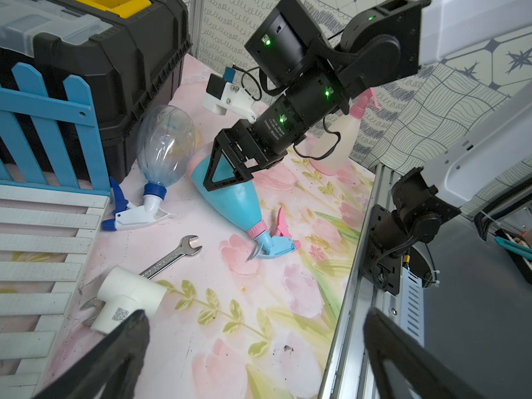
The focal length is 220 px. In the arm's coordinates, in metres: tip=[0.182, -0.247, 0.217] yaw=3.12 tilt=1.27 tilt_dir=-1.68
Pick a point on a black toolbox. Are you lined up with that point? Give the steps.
Black toolbox: at (128, 61)
Spot straight below the gripper: (206, 390)
Offset right in the image: about -0.158 m
Offset up in the image: about 0.279 m
Image right, in the arm's axes = (cos(yaw), sin(yaw)) = (cos(3.12), sin(3.12)) = (-1.000, 0.022)
Image up, in the arm's axes = (-sin(yaw), cos(yaw)) = (-0.022, -1.000)
Move = offset right * image right + offset up * image up = -0.158 * (-1.000, 0.022) + 0.279 * (-0.022, -1.000) = (0.152, -0.282) m
New position = tip + move = (0.182, -0.247) + (0.152, -0.282) = (0.334, -0.529) m
Length of the move = sqrt(0.152^2 + (-0.282)^2) = 0.320 m
Lined up (within 0.02 m)? 0.320 >= 0.02, so no
